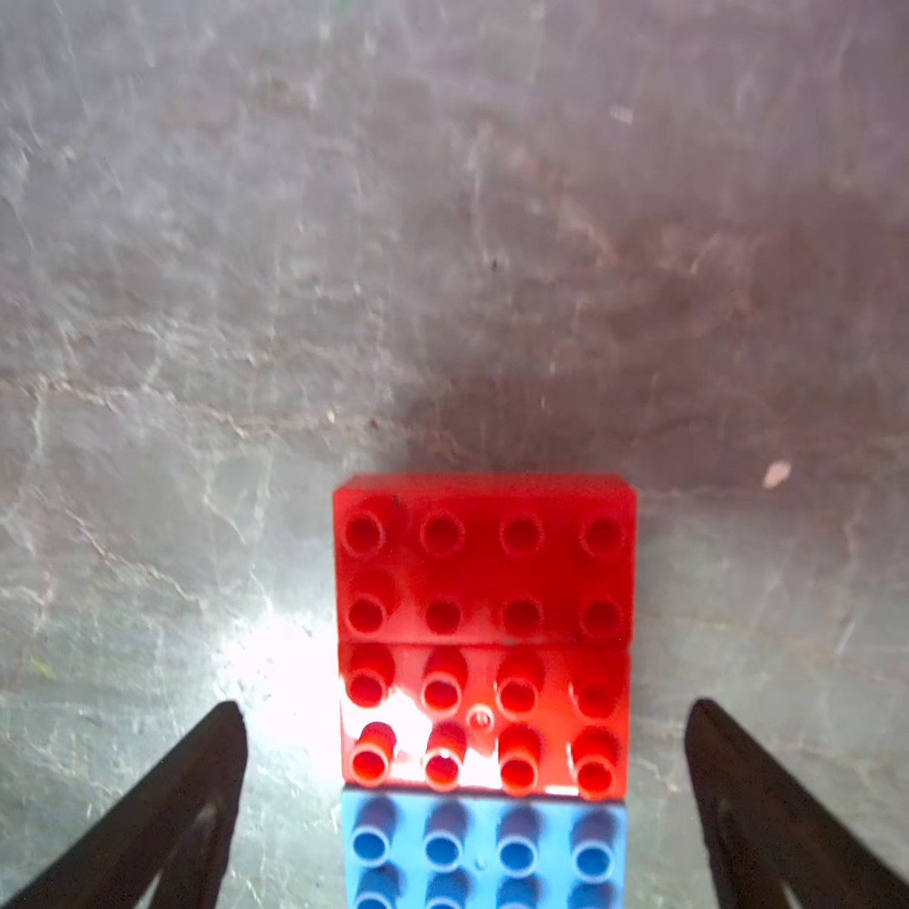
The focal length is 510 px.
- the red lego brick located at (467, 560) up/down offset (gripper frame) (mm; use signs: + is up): 20
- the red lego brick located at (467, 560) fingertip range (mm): 30
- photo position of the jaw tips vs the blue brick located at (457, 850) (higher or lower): higher
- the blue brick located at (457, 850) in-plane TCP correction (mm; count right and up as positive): [-3, -36]
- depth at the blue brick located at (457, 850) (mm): 111
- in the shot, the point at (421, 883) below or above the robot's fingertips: below
